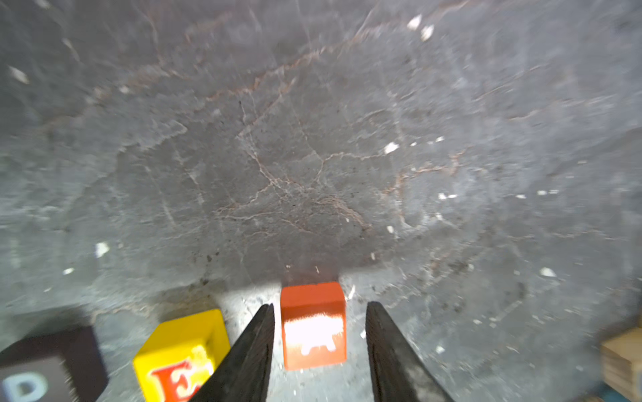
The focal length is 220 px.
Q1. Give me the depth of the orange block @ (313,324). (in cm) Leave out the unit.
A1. 10

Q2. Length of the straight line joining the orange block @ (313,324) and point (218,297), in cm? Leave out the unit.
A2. 5

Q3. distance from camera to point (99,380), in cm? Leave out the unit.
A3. 10

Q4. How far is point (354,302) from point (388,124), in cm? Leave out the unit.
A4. 9

